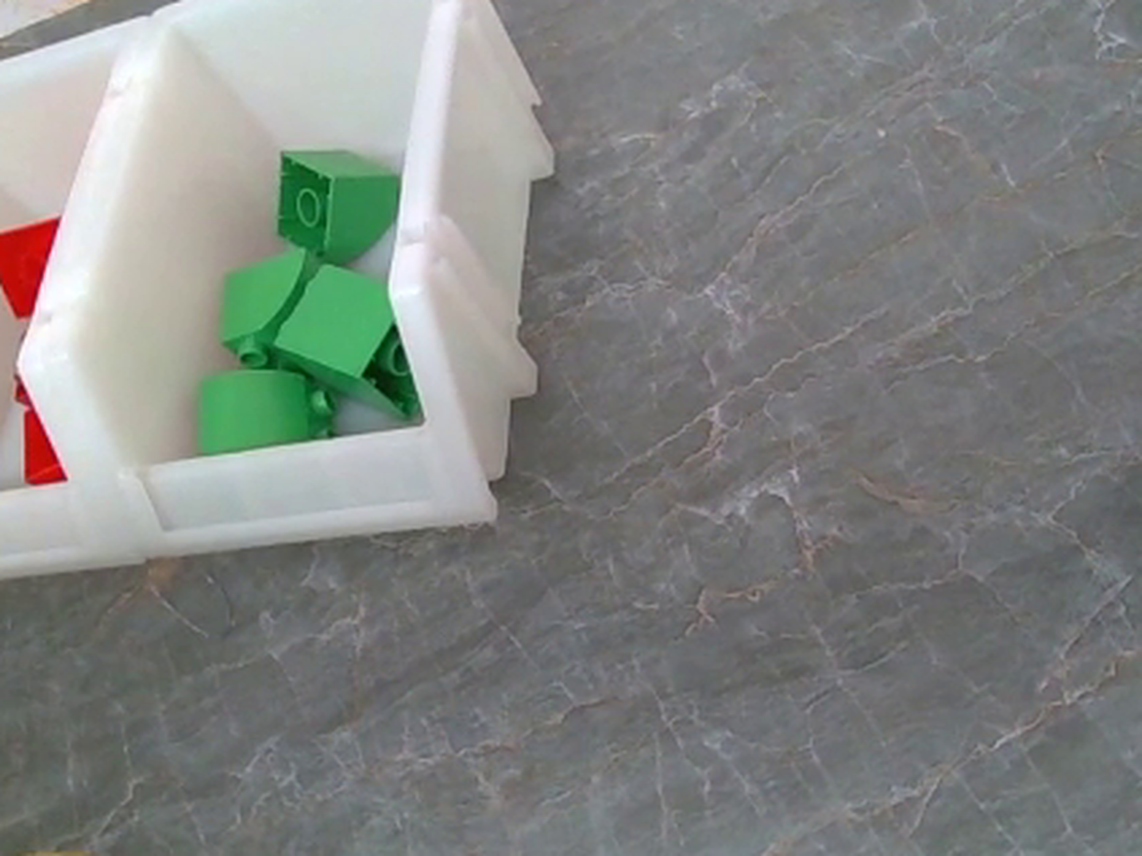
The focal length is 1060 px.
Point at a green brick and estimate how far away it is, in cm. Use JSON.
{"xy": [260, 292], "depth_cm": 34.3}
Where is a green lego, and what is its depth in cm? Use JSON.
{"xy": [247, 406], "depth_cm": 33.2}
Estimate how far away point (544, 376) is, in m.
0.338
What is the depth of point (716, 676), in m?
0.278
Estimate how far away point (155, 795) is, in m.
0.319
